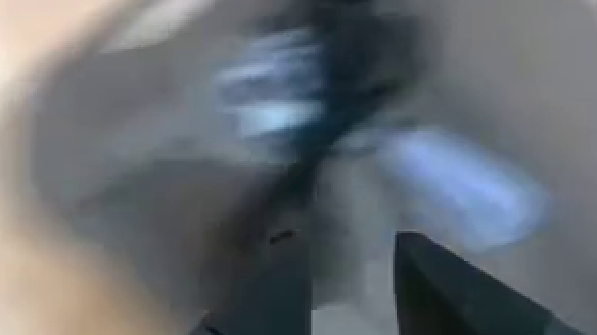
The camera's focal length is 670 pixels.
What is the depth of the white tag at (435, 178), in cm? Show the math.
Physical size ~ 6.2 cm
Edge pixels: (378, 150), (534, 228)
Size in pixels = sqrt((534 - 378)**2 + (228 - 150)**2) = 174 px
Distance from the camera = focal length * physical size / size in pixels = 670 * 6.2 / 174 = 23.9 cm
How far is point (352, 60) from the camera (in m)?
0.232
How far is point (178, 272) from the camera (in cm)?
22.5
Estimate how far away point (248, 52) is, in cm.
23.1
